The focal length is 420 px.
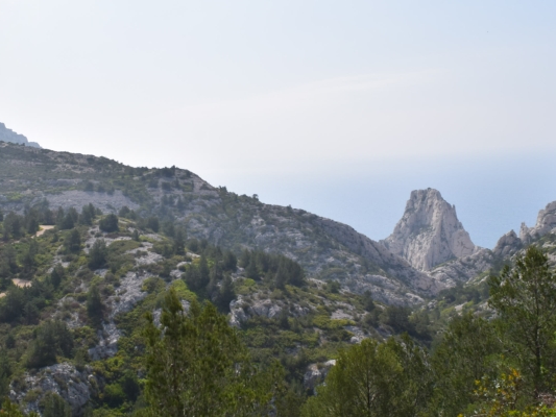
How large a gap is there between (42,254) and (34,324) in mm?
24128

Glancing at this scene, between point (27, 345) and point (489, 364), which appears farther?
point (27, 345)

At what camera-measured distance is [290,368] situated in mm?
50188

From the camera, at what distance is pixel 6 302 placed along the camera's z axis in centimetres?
5040

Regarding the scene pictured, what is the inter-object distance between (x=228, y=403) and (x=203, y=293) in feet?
165

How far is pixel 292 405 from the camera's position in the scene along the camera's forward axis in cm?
2955

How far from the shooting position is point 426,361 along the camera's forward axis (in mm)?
31074

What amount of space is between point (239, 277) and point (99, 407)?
3768 cm

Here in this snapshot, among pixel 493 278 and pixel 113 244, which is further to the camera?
pixel 113 244

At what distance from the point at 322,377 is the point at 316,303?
24.7 m

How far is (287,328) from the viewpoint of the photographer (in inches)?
2394

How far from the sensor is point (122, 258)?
71.4m

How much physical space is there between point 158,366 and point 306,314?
174 feet

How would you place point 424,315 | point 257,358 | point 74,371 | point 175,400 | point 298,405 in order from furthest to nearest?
point 424,315, point 257,358, point 74,371, point 298,405, point 175,400

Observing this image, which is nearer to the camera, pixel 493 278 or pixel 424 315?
pixel 493 278

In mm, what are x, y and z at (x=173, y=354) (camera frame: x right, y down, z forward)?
(-4047, 5659, 16133)

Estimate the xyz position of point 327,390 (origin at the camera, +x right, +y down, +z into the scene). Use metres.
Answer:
(2.68, 10.10, 23.53)

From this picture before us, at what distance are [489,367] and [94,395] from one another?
35.8 metres

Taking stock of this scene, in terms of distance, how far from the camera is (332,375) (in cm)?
2317

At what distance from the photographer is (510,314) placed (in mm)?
21220

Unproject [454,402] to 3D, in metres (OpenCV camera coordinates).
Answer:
(9.90, 10.98, 24.21)

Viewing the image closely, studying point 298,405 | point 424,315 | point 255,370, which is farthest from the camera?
point 424,315

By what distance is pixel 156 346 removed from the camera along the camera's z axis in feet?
52.1
